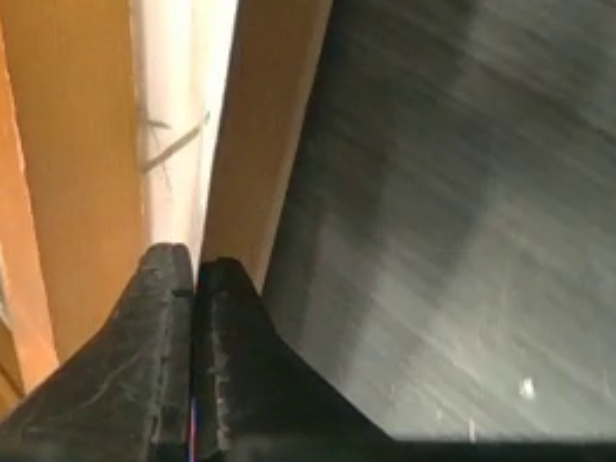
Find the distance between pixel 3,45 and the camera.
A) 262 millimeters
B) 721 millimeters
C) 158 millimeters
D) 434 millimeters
C
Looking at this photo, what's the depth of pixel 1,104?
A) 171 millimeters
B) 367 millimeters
A
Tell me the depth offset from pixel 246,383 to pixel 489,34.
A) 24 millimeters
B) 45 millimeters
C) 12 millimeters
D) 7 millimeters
A
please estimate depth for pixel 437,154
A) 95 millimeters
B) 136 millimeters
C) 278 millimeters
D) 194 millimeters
B
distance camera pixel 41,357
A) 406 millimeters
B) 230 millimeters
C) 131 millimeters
B
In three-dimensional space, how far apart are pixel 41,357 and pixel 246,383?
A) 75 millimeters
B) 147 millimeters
B
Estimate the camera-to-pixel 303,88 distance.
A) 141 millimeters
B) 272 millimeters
A
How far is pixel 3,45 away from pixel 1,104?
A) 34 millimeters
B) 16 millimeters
B
